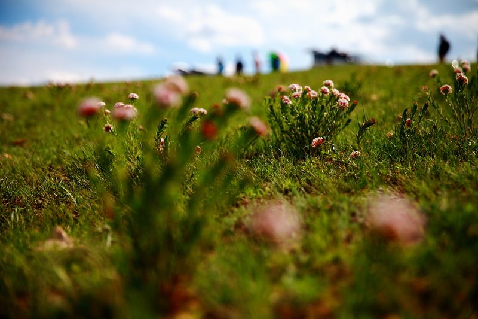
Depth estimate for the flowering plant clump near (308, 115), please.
30.6 inches.
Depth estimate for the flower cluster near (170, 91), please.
15.8 inches.
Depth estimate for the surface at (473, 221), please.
17.5 inches.
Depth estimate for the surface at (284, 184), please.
24.6 inches.
